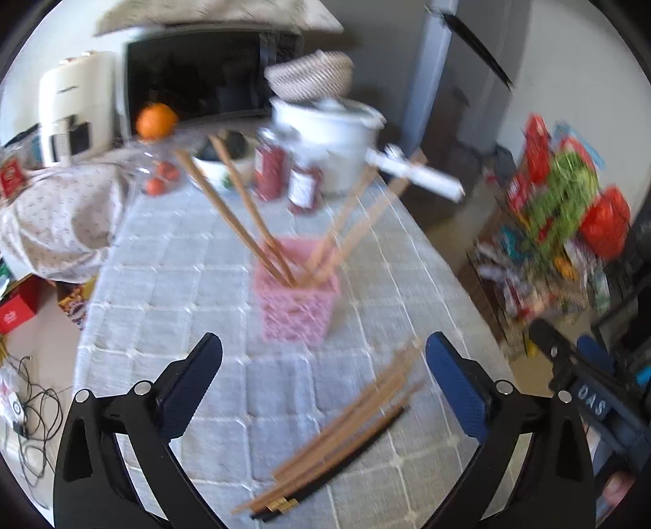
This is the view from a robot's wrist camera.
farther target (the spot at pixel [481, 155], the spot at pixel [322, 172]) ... the spot at pixel [481, 155]
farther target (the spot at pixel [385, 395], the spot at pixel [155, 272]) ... the spot at pixel [155, 272]
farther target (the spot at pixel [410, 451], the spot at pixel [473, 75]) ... the spot at pixel [473, 75]
